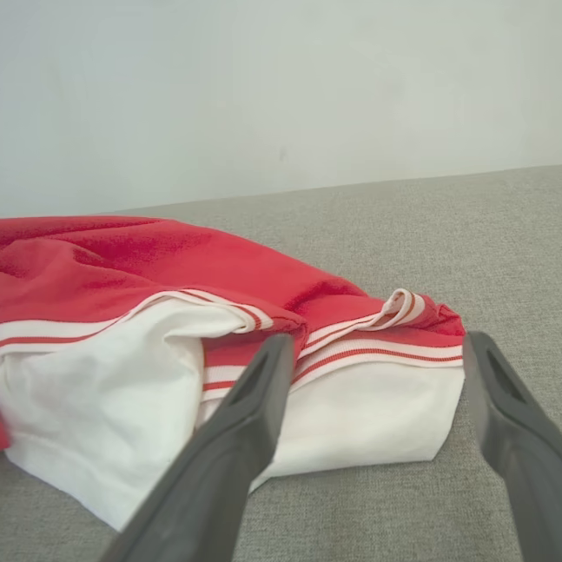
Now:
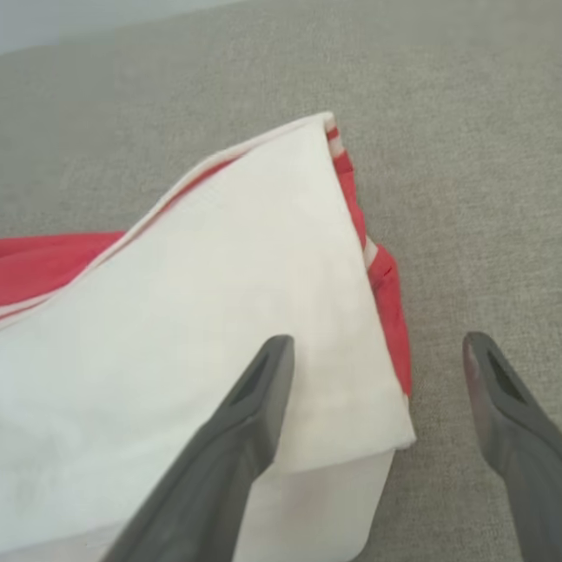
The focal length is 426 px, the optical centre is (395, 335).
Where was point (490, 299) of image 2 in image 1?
[528, 323]
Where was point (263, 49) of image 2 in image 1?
[369, 202]
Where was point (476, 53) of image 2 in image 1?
[510, 207]
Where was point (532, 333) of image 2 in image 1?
[559, 342]
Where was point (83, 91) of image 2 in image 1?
[249, 217]
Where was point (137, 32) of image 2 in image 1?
[283, 193]
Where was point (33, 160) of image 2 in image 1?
hidden
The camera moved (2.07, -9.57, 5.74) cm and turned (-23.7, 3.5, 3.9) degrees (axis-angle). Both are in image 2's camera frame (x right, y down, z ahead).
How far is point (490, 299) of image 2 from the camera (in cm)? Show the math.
Same point in image 1: (528, 323)
Lens distortion: small
With the camera's turn undone = (528, 323) rotated by (23.7, -3.5, -3.9) degrees = (505, 126)
Shift in y = 126 − 299 = -173 px
Pixels from centre = 126 − 335 = -209 px
Depth = (focal length × move down − pixels from centre × move ahead) / shift = (426 × (-9.57) − (-209) × 5.74) / (-173) = (-4076.82 − (-1199.66)) / (-173) = -2877.16 / (-173) = 16.6 cm
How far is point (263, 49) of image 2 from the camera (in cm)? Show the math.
Same point in image 1: (369, 202)
Lens distortion: too large to triangulate
Depth by eye ≈ 25.3 cm
